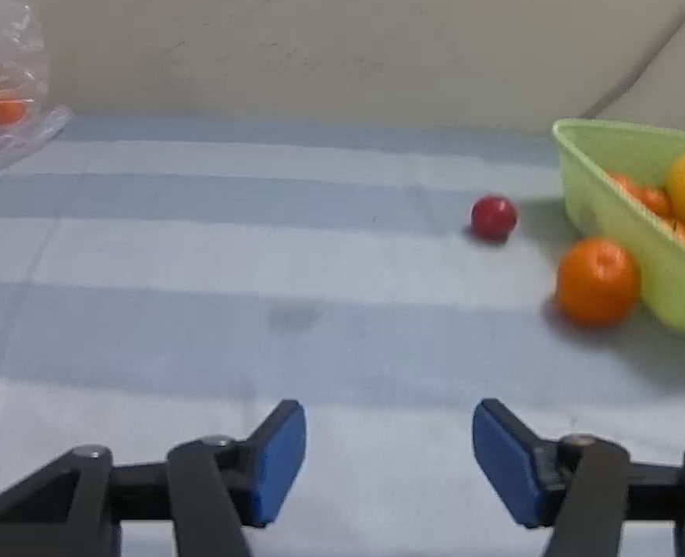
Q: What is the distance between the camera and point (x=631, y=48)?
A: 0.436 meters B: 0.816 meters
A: A: 0.436 meters
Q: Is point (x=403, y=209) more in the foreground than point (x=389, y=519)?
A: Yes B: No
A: B: No
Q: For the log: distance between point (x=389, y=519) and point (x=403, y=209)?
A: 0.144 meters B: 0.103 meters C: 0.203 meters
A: C: 0.203 meters
